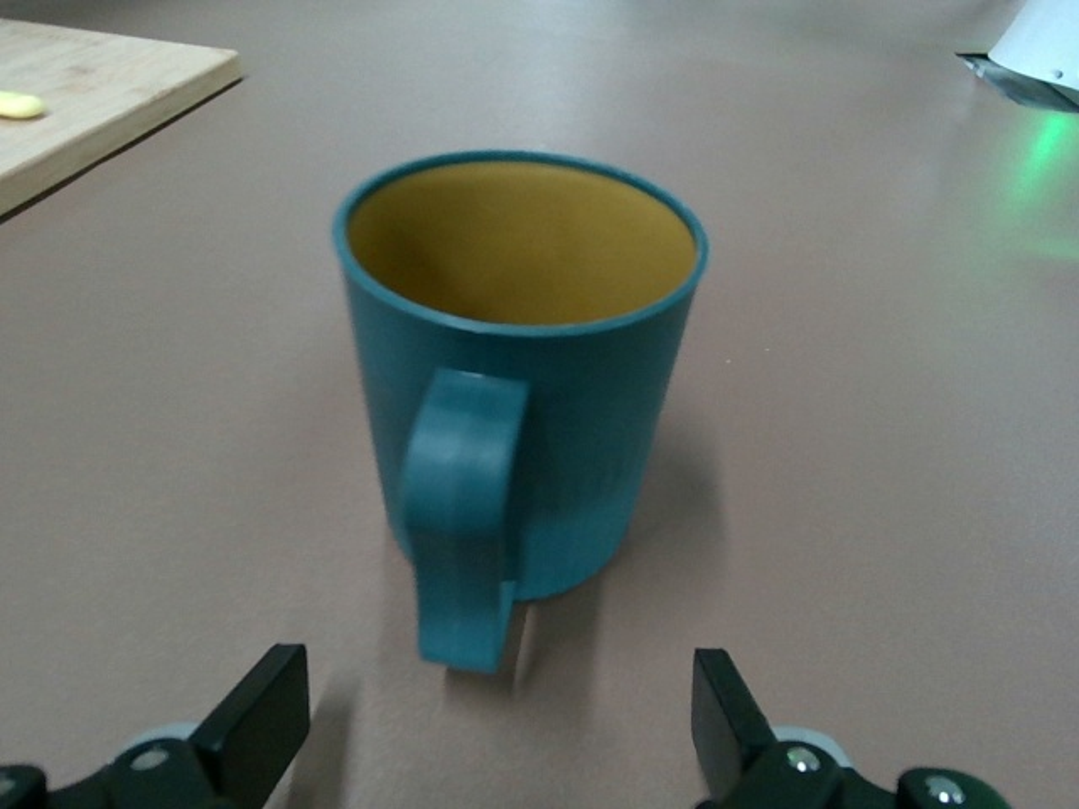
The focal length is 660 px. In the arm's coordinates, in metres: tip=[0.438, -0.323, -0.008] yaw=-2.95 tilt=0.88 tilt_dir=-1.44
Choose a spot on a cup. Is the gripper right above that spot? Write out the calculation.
Cup: pixel (523, 282)
Going straight down, the gripper lands at: (503, 658)
Offset right in the image ≈ 0.001 m
Offset up in the image ≈ 0.080 m
Image right, in the arm's axes = (cos(yaw), sin(yaw)) = (cos(-2.95), sin(-2.95)) = (-0.982, -0.190)
Image up, in the arm's axes = (-sin(yaw), cos(yaw)) = (0.190, -0.982)
Move = offset right × image right + offset up × image up = 0.001 × (-0.982, -0.190) + 0.080 × (0.190, -0.982) = (0.014, -0.079) m
New position = tip + move = (0.438, -0.323) + (0.014, -0.079) = (0.452, -0.402) m
Length of the move = √(0.014² + (-0.079)²) = 0.080 m
Lined up (within 0.02 m)? 0.080 ≥ 0.02, so no
